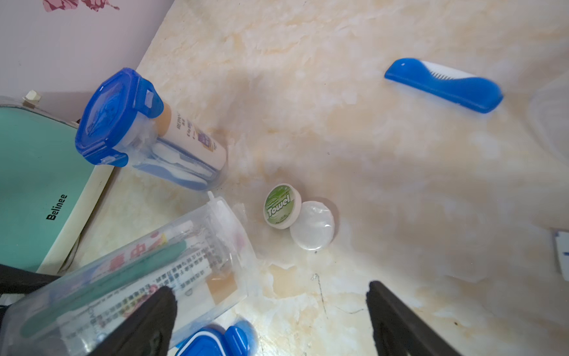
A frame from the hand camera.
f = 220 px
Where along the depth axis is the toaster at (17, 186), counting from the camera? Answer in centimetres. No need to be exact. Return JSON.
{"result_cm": 31}
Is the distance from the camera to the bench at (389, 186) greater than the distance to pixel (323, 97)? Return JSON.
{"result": false}
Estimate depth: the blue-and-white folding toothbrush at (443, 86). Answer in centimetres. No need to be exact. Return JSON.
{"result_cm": 22}
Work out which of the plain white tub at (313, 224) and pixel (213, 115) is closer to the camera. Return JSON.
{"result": "plain white tub at (313, 224)"}
